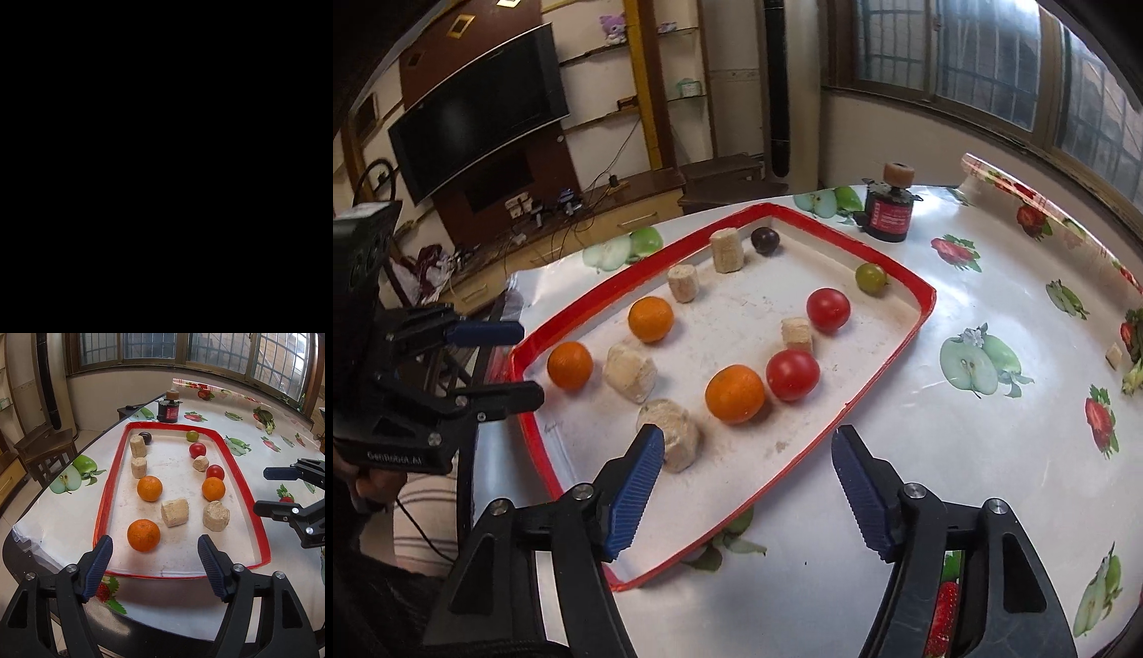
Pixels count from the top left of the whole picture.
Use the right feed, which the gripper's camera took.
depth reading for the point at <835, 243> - 10.9 in
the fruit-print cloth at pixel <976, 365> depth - 8.0 in
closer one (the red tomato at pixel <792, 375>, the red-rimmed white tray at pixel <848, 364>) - the red tomato
